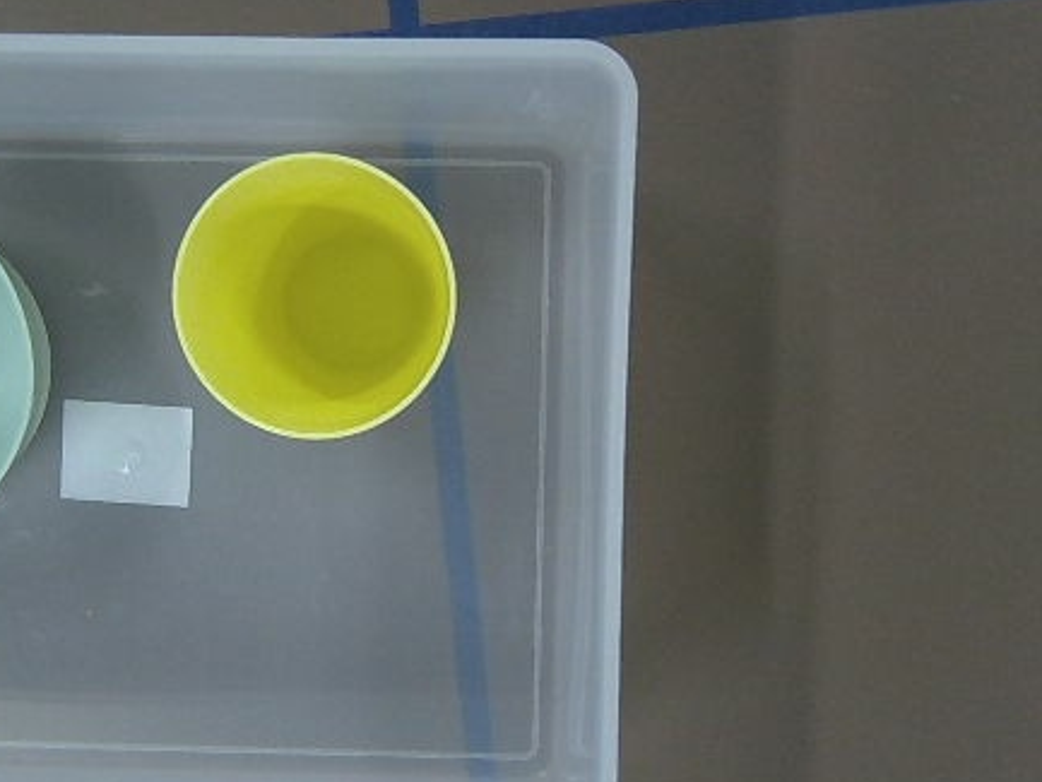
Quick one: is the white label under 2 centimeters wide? no
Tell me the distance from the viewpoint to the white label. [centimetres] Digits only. 39
